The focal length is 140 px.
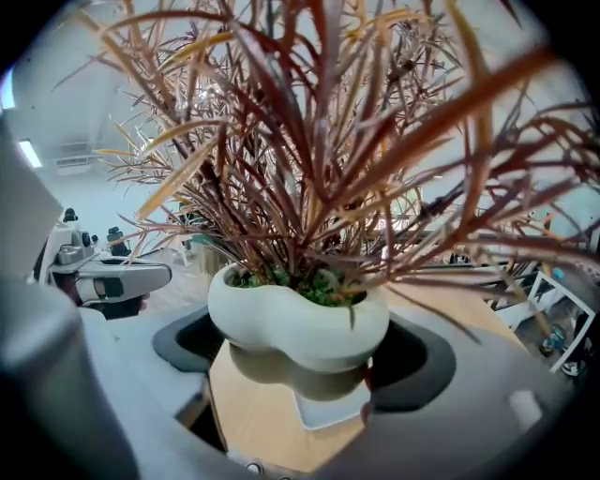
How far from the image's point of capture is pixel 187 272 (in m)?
2.516

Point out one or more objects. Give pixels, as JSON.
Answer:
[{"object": "tray", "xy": [326, 409]}, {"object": "white pot", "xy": [298, 322]}]
